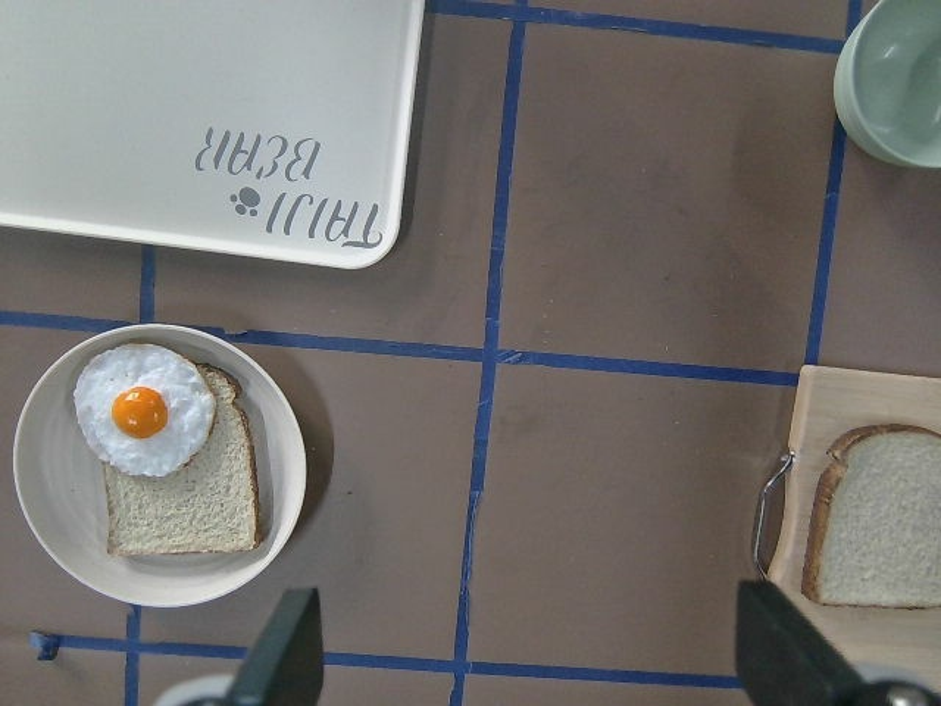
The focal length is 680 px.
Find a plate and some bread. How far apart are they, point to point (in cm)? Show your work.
Plate: pixel (56, 471), depth ≈ 47.9 cm
Bread: pixel (874, 543), depth ≈ 49.0 cm
Gap in the image plane ≈ 58.7 cm
Depth gap = 49.0 - 47.9 = 1.1 cm
Total distance = √(gap in the image plane² + depth gap²) = √(58.7² + 1.1²) = 58.7 cm
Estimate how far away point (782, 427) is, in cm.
50.6
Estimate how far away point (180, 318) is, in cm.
48.2
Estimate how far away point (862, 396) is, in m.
0.492
